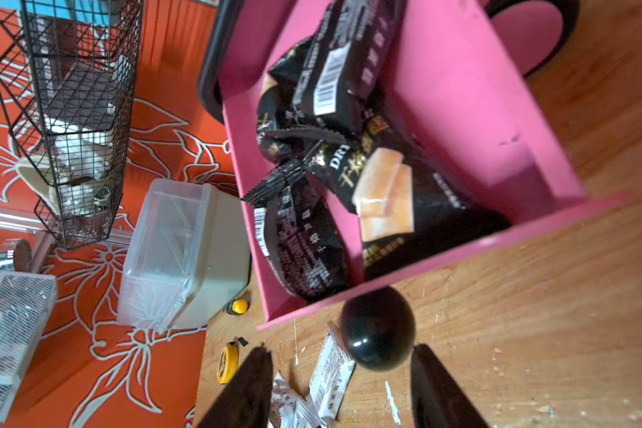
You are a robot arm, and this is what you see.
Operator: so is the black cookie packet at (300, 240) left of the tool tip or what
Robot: Yes
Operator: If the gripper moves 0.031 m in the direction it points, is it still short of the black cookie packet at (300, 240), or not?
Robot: Yes
